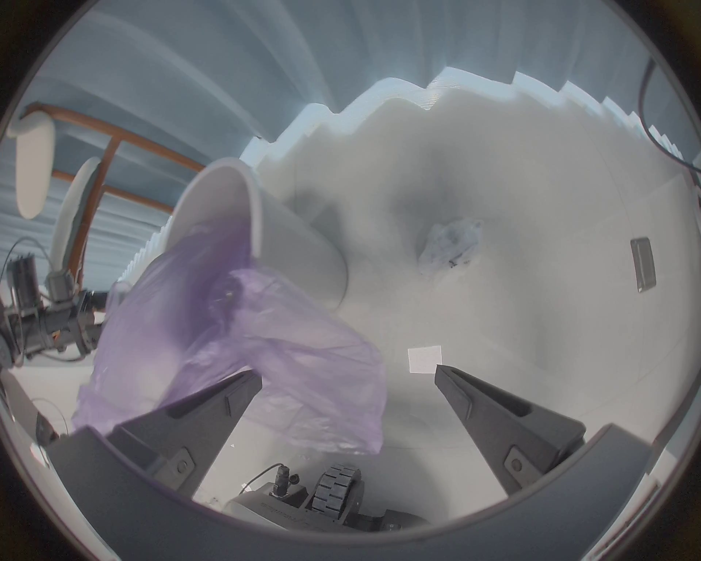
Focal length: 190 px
Prompt: Tell me the distance from the camera to the point at 427,131.
Options: 18 centimetres | 5 centimetres | 33 centimetres | 10 centimetres
Response: 33 centimetres

Prompt: Check whether the distance from the camera to the point at 286,190 is below 20 centimetres.
Options: Yes | No
Response: No

Prompt: Could you estimate how far the point at 442,132 is from the camera?
Options: 123 centimetres | 63 centimetres | 32 centimetres
Response: 32 centimetres

Prompt: What's the depth to the point at 464,178?
Options: 63 centimetres | 30 centimetres | 134 centimetres | 283 centimetres
Response: 30 centimetres

Prompt: From this vantage point, how far off is the point at 391,419?
Options: 30 centimetres | 56 centimetres
Response: 30 centimetres

Prompt: Range to the point at 373,215?
Options: 36 centimetres | 59 centimetres | 22 centimetres | 97 centimetres
Response: 36 centimetres

Prompt: In the actual world, the point at 286,190 is how far from the point at 373,215?
Options: 25 centimetres | 13 centimetres | 50 centimetres | 98 centimetres
Response: 25 centimetres

